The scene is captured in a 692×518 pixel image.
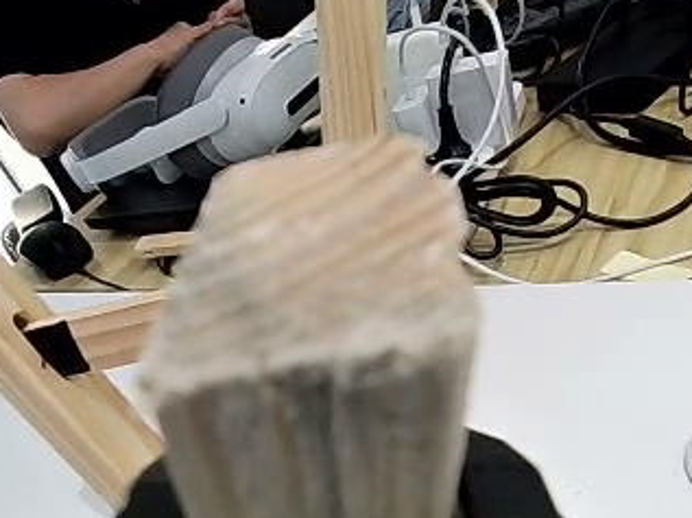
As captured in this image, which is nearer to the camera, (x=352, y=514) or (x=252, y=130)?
(x=352, y=514)

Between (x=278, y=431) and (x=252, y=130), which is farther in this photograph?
(x=252, y=130)

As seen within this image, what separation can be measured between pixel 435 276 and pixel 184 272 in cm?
2.4

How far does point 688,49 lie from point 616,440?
42.2cm

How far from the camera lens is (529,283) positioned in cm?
41.7

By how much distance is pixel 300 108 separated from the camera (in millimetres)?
665

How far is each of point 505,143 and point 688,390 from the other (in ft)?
0.873

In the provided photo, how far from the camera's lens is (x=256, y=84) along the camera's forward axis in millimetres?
627

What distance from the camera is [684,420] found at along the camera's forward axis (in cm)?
29.7

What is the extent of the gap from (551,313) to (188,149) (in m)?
0.407

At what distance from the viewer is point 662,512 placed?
262mm

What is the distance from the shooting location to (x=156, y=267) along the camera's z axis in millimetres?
631

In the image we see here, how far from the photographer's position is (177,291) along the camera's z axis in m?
0.064

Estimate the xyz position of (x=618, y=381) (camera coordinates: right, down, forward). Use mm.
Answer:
(136, 61, 328)

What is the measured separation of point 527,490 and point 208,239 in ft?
0.140

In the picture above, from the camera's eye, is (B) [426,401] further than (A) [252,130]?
No

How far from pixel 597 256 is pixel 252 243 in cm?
40.1

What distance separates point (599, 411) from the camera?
0.315 m

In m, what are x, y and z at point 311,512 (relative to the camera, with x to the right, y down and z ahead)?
(-0.003, 0.023, 0.058)

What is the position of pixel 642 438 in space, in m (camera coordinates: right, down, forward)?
(0.136, 0.081, 0.296)

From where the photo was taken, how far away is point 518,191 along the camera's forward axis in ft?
1.518
